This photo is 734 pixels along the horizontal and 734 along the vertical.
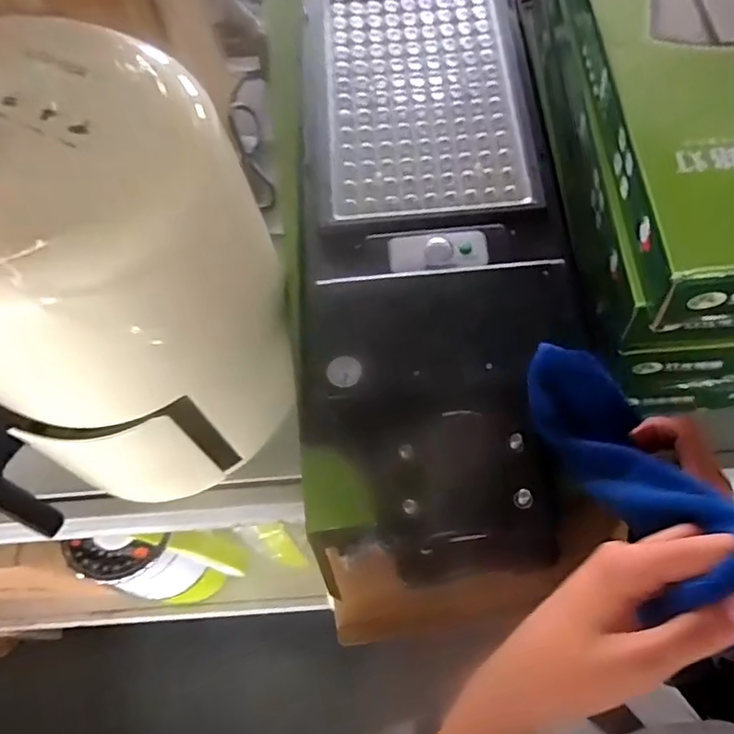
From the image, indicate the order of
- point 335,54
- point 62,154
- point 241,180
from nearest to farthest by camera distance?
1. point 62,154
2. point 241,180
3. point 335,54

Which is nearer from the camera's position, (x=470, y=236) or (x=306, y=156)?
(x=470, y=236)

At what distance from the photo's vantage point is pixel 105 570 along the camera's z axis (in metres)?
0.953

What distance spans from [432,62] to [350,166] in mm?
149

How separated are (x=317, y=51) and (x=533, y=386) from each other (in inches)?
16.37

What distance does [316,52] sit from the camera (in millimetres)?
624

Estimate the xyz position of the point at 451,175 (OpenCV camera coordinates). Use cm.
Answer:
(7.5, -15.7, 52.5)

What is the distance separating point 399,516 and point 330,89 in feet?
1.347

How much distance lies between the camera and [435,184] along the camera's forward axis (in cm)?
52.3

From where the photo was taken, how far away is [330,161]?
547 millimetres

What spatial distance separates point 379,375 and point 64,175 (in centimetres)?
21.3

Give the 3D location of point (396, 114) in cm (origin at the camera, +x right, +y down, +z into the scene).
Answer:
(3.2, -22.0, 57.0)

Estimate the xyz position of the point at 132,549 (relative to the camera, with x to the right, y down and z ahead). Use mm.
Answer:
(-369, 299, 948)

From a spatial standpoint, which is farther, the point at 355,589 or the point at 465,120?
the point at 465,120

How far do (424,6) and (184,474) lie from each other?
510 millimetres

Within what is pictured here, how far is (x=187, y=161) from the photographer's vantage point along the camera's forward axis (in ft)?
1.258

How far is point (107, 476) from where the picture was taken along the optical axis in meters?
0.504

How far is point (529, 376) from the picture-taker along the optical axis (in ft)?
1.293

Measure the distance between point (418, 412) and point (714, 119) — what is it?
305 millimetres

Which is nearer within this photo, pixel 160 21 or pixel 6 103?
pixel 6 103

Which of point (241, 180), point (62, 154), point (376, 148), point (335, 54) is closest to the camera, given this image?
point (62, 154)

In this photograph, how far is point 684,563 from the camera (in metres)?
0.223

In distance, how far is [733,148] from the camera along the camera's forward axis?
1.282 ft
